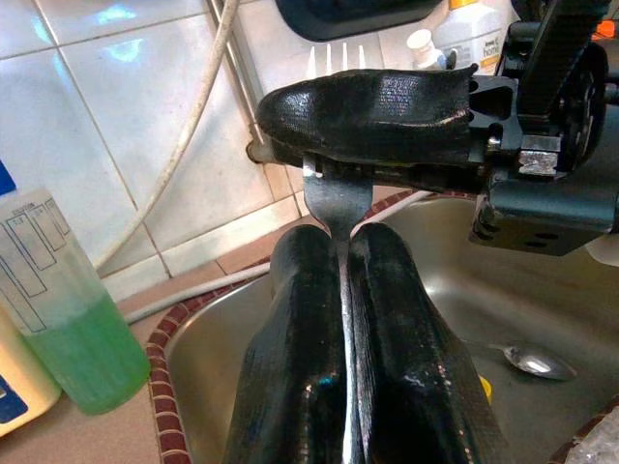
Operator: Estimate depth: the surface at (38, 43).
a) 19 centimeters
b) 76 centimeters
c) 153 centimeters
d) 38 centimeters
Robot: d) 38 centimeters
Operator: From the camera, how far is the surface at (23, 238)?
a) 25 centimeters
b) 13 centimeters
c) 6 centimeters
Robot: a) 25 centimeters
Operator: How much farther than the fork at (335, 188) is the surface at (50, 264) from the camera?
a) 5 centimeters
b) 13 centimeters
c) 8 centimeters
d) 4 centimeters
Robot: b) 13 centimeters
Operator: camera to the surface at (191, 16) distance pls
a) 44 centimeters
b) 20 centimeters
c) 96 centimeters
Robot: a) 44 centimeters
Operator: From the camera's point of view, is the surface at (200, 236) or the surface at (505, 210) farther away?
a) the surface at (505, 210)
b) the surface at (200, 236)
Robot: b) the surface at (200, 236)
